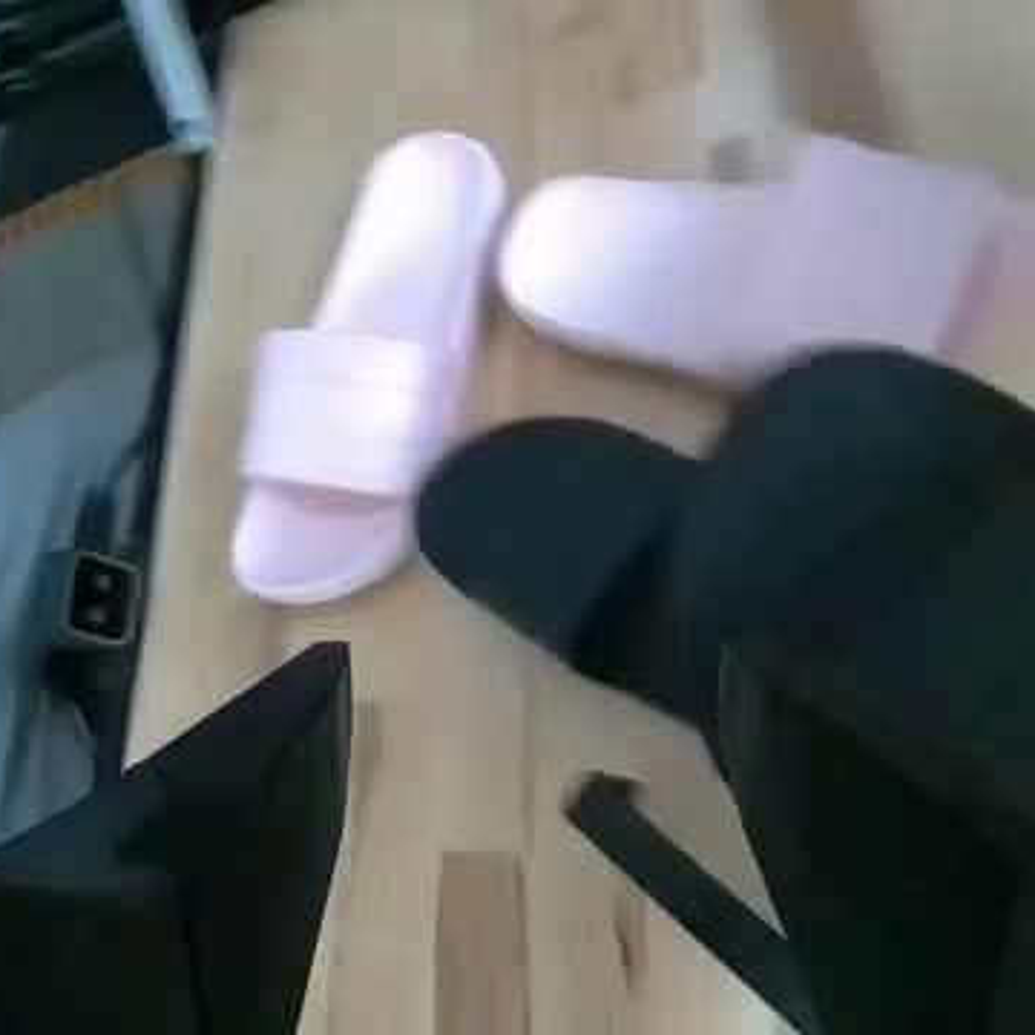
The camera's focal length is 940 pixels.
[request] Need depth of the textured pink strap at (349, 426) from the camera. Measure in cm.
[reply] 41.6 centimeters
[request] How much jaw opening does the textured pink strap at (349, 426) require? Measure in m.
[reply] 0.096 meters
